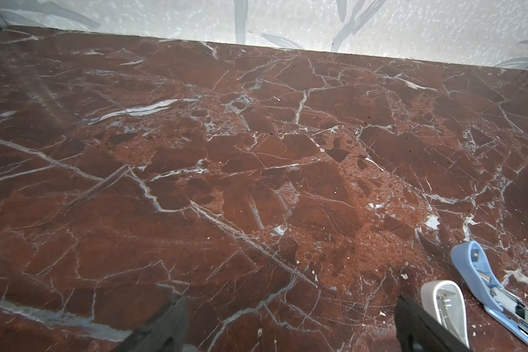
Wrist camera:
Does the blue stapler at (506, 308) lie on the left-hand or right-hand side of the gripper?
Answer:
right
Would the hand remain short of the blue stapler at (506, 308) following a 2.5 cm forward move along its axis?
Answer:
Yes.
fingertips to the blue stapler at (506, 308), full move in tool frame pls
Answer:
18.6 cm right, then 7.9 cm down, then 5.4 cm forward.
